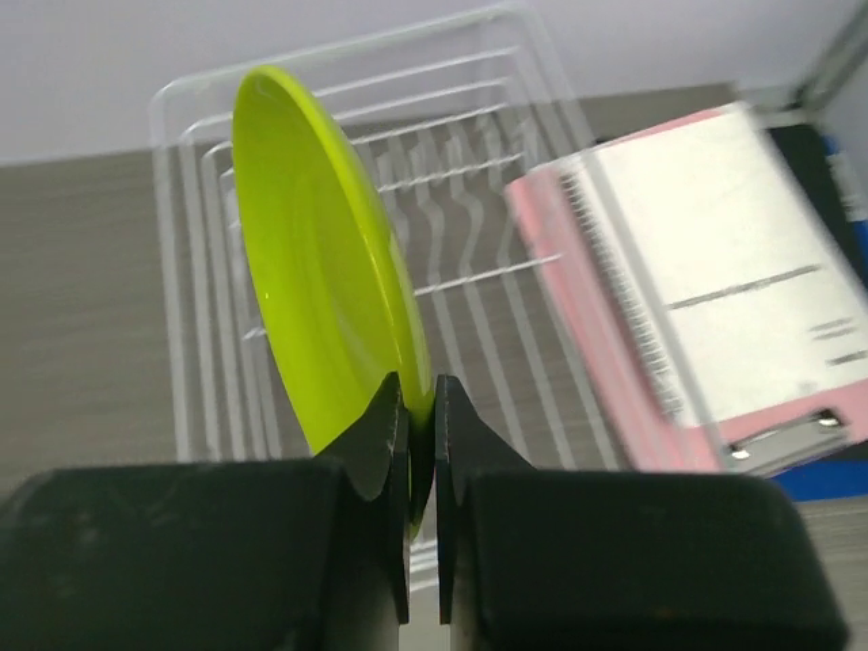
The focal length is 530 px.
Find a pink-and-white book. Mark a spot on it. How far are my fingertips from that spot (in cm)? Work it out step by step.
Where the fingertips would meet: at (426, 389), depth ≈ 14.9 cm
Pink-and-white book: at (712, 305), depth ≈ 42.6 cm
Ahead = object depth - fingertip depth = 42.6 - 14.9 = 27.7 cm
Right of the fingertips ≈ 22.6 cm
Down from the fingertips ≈ -3.3 cm
Straight-line distance = √(ahead² + right² + down²) = √(27.7² + 22.6² + (-3.3)²) = 35.9 cm
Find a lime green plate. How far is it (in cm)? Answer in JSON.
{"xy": [339, 308], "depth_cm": 19.3}
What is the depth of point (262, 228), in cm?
20.6
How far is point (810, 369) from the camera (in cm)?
40.7
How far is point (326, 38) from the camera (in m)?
0.451
